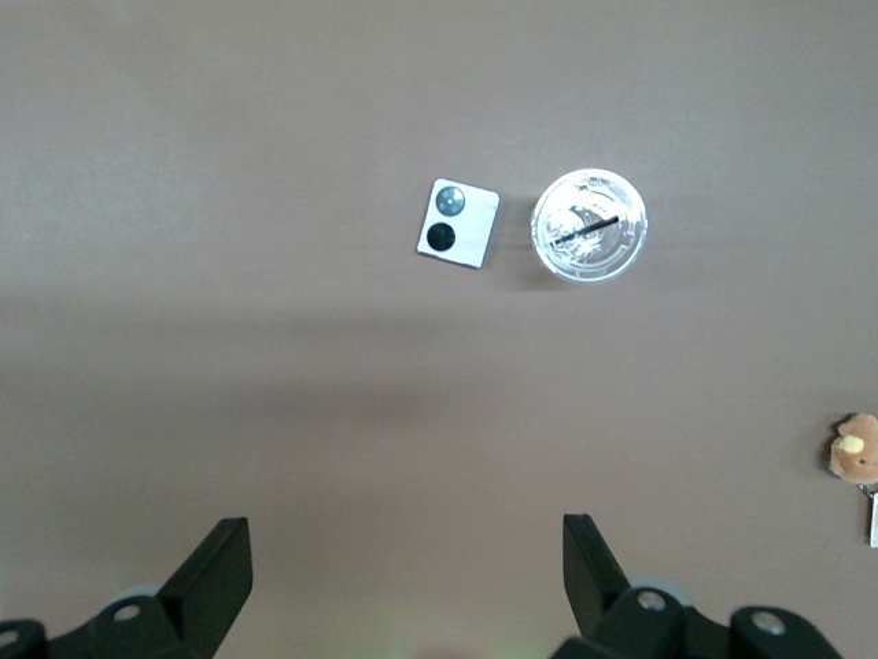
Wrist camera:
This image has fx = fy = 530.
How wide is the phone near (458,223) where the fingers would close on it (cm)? 8 centimeters
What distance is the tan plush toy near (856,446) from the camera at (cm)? 58 centimeters
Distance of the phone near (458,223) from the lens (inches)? 23 inches
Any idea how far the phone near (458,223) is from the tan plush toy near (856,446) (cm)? 51 centimeters
